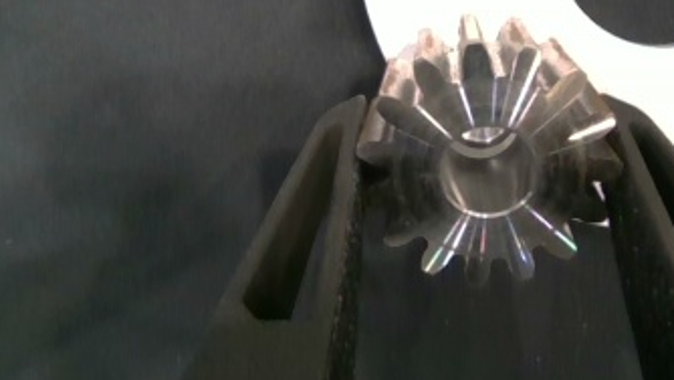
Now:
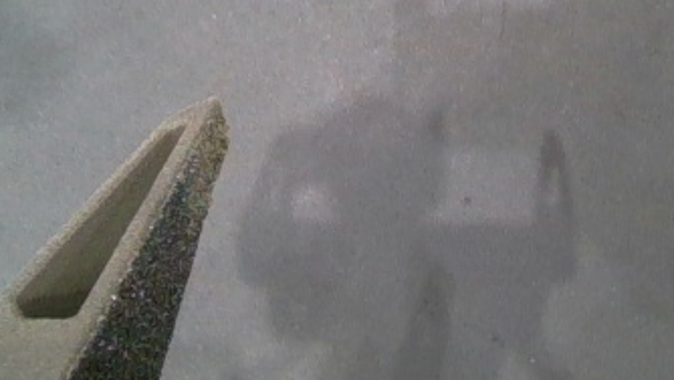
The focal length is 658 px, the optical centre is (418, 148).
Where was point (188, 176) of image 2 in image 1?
on the gripper
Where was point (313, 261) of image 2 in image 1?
out of view
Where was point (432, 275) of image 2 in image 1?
out of view
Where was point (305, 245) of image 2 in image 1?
out of view
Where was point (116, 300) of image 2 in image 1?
on the gripper
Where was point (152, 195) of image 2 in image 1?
on the gripper
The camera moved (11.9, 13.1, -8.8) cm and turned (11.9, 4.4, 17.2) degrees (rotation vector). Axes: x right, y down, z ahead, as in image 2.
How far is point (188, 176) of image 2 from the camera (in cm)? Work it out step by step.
Match in image 1: it moves with the camera, so can't triangulate
Depth by eye: about 10.6 cm
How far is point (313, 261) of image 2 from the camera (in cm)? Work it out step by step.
Match in image 1: out of view, so can't triangulate
Depth by eye: about 26.1 cm
